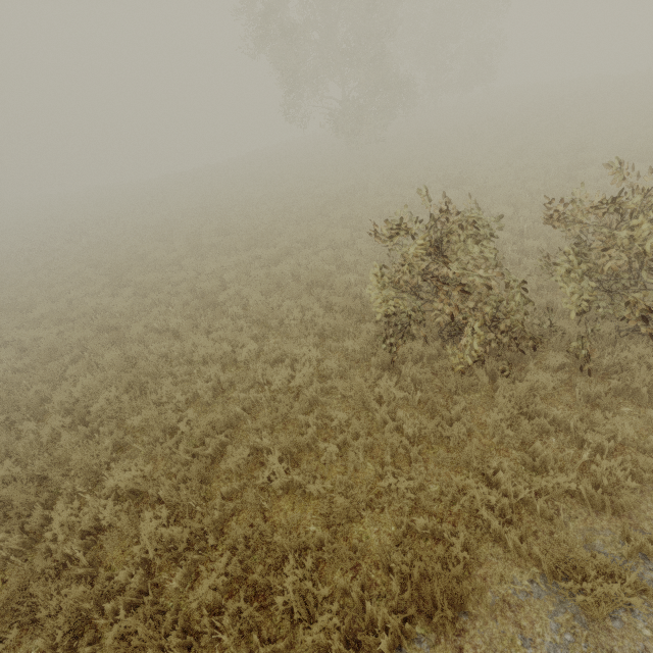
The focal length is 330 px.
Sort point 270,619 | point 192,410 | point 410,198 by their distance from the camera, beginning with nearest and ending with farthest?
point 270,619 < point 192,410 < point 410,198

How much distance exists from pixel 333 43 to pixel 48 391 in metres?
24.6

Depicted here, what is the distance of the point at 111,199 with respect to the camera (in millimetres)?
29562

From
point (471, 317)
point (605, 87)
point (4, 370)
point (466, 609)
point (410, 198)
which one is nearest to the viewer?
point (466, 609)

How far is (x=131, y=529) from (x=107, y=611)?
0.98 meters

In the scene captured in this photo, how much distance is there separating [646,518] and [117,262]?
17.9m

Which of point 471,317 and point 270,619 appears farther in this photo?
point 471,317

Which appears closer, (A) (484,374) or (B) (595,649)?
(B) (595,649)

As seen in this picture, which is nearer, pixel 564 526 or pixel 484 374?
pixel 564 526

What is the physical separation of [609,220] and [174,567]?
27.7 feet

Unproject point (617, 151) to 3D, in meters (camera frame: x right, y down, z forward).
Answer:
(11.71, -7.03, 13.12)

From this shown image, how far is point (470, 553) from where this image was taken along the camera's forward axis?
3834 mm

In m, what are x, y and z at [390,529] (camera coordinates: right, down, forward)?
(0.84, 2.68, 4.32)

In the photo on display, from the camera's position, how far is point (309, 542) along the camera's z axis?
4184 mm

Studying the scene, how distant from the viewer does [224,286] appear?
11.3 m

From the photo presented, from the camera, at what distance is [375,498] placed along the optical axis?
14.5 feet

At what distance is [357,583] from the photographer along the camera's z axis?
373cm

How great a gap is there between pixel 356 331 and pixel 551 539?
4.74 meters

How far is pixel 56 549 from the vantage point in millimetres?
4773

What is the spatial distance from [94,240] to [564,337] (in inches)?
922

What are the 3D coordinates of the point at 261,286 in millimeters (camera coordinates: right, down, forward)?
(-1936, -1204, 9758)

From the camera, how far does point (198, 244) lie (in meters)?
14.6
